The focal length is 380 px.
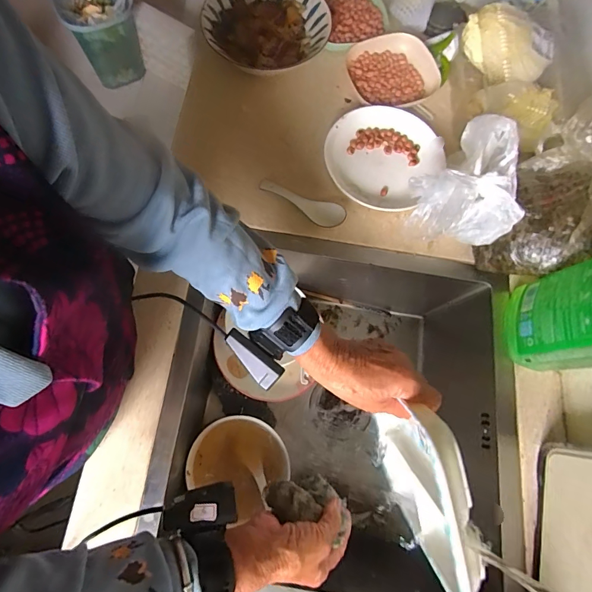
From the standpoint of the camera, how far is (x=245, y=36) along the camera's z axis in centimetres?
58.2

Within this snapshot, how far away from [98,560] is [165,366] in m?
0.216

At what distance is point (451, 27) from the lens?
628 mm

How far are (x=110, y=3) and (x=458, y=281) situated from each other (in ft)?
5.522

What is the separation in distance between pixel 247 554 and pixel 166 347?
0.813 ft

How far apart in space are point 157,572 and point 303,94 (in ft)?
2.124

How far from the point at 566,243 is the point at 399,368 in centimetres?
26.6

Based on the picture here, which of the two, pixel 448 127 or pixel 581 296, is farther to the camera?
pixel 448 127

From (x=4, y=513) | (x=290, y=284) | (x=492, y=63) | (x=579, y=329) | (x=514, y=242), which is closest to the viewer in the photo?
(x=4, y=513)

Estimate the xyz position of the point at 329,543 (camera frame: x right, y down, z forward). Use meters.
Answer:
(0.030, 0.244, 0.398)

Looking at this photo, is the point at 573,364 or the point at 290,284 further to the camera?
the point at 573,364

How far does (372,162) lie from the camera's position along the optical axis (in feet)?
1.920

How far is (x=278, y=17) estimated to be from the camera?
23.22 inches

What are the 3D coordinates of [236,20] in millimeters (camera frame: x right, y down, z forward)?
(-103, -467, 597)

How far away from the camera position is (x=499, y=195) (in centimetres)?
48.2

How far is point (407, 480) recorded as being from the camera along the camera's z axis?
53.4 cm

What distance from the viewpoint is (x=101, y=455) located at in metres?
0.442

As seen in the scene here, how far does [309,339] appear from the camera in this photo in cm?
37.3

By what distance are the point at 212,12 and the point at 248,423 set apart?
2.248ft

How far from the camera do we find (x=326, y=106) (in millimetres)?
618

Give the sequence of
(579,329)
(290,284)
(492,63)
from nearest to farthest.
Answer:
(290,284)
(579,329)
(492,63)

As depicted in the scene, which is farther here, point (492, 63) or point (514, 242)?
point (492, 63)

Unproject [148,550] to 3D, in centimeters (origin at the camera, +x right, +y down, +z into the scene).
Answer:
(-12.7, 21.3, 32.2)
